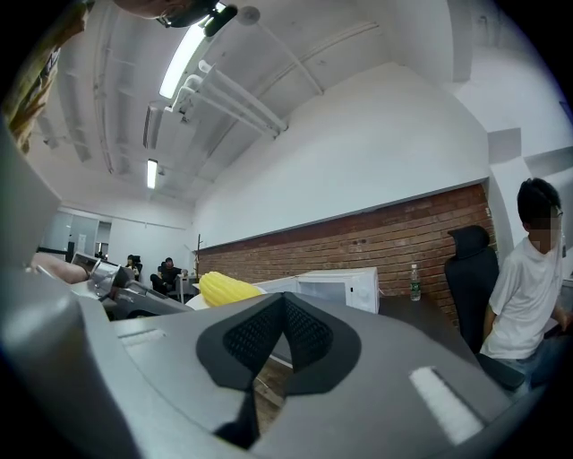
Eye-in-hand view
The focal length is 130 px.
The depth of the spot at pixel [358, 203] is 946mm.
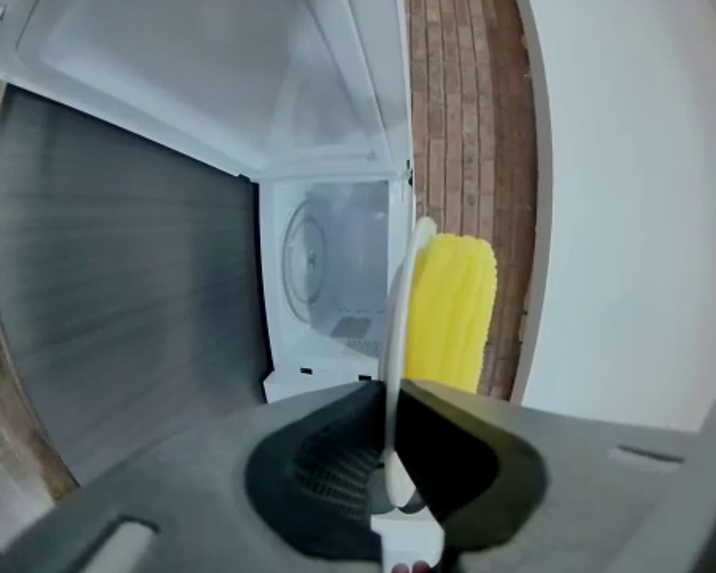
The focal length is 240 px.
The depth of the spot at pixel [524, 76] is 534mm.
